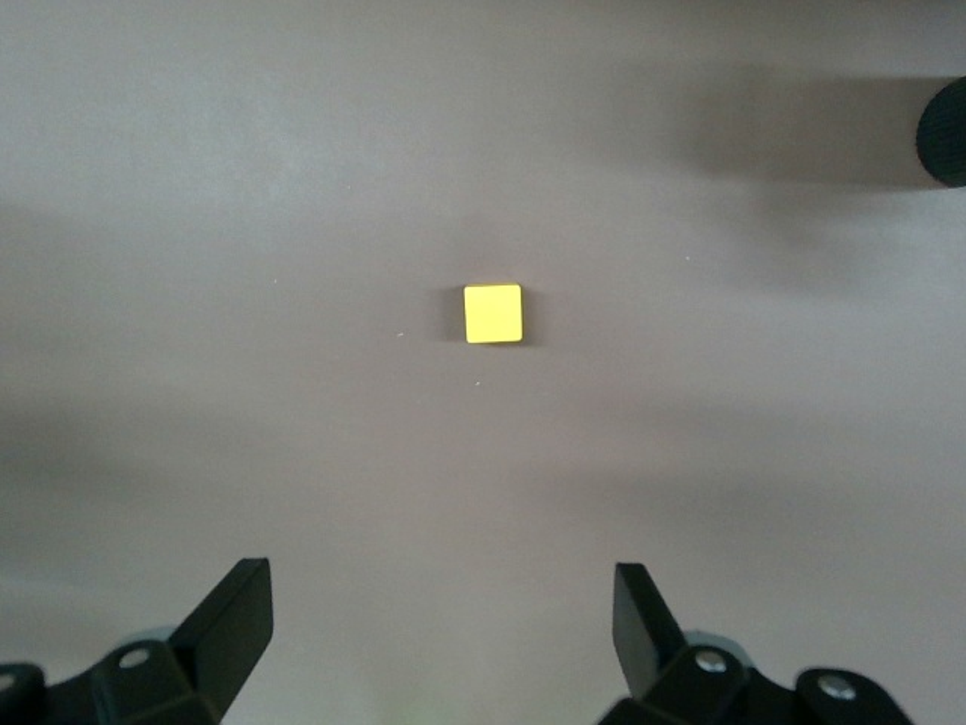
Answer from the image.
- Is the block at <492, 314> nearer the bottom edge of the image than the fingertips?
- No.
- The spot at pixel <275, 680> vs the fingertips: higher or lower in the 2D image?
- Lower.
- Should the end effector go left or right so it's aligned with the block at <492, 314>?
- Right.
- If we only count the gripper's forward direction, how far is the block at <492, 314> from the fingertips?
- 0.361 metres.
